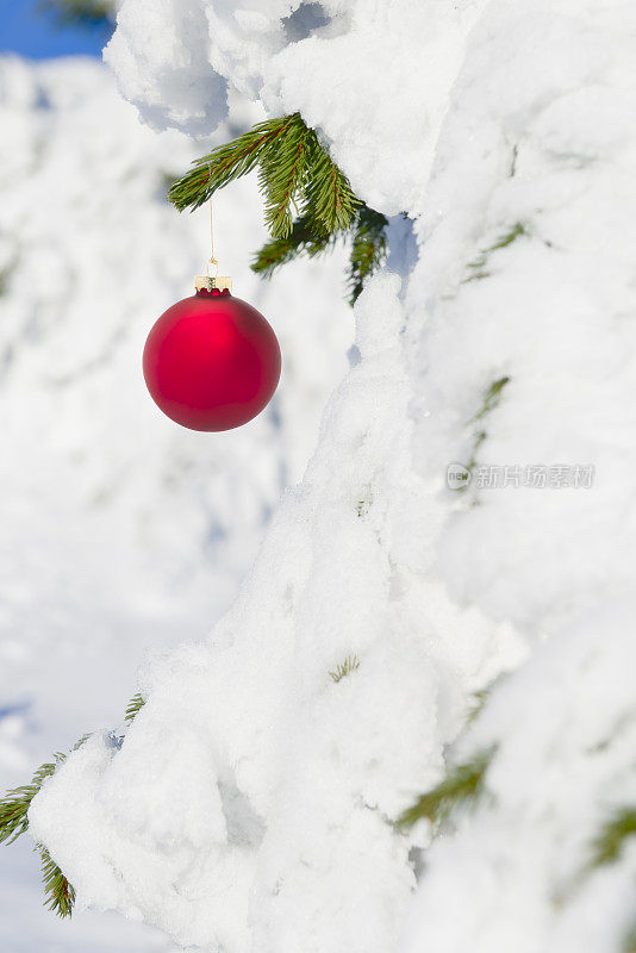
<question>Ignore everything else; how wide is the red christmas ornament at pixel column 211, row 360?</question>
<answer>0.07 m</answer>
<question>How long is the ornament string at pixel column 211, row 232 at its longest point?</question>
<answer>0.06 m</answer>
